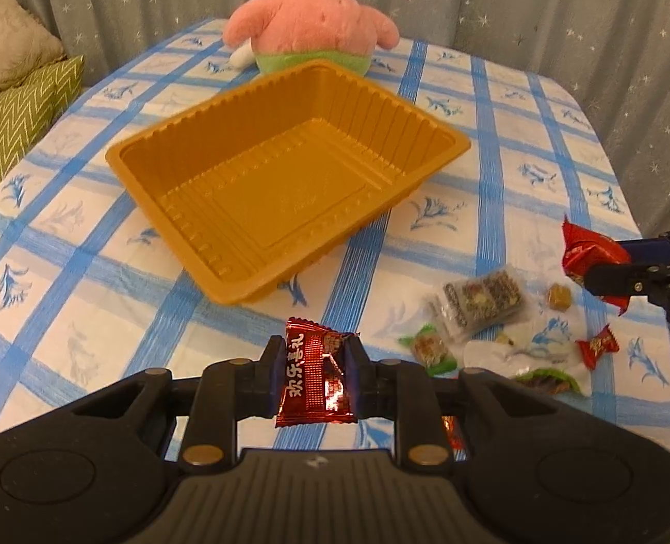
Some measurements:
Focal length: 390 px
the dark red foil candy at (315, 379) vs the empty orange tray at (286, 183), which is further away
empty orange tray

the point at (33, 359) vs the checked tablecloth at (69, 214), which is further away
checked tablecloth at (69, 214)

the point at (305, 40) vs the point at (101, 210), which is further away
point at (305, 40)

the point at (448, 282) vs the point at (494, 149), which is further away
point at (494, 149)

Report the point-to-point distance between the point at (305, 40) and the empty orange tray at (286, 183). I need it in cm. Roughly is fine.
19

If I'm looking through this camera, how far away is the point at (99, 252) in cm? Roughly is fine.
30

